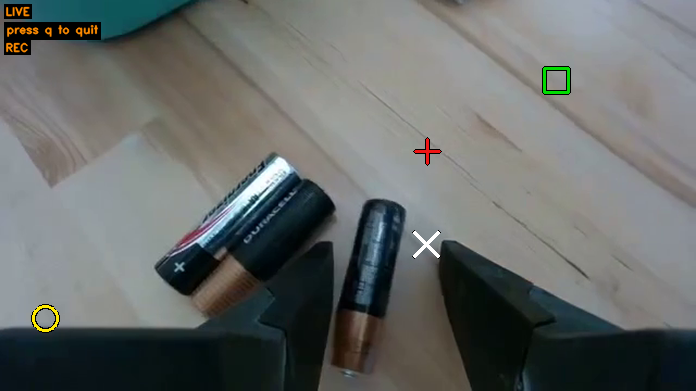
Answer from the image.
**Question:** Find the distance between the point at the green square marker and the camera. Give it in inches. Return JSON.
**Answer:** {"value_in": 5.3}

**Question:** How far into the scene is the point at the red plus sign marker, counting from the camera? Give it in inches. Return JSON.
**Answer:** {"value_in": 4.9}

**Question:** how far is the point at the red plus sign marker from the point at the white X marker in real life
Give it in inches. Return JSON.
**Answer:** {"value_in": 1.3}

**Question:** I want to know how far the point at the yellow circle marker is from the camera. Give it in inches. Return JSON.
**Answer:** {"value_in": 4.2}

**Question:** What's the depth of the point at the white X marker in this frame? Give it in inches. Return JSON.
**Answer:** {"value_in": 4.4}

